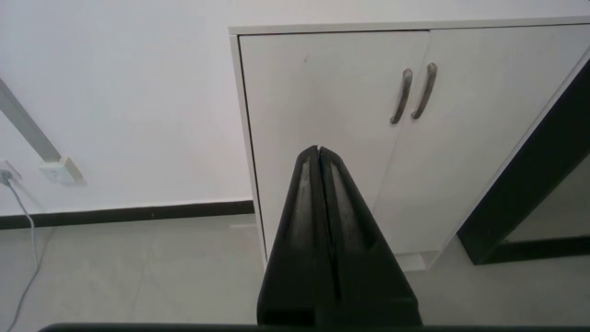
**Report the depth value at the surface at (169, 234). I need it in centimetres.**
94.6 cm

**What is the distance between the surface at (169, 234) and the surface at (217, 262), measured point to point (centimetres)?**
18.6 cm

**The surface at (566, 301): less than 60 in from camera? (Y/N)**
Y

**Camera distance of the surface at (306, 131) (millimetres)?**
441 mm

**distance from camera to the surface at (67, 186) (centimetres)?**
85.0 cm

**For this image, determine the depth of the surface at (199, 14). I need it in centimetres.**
56.7 cm

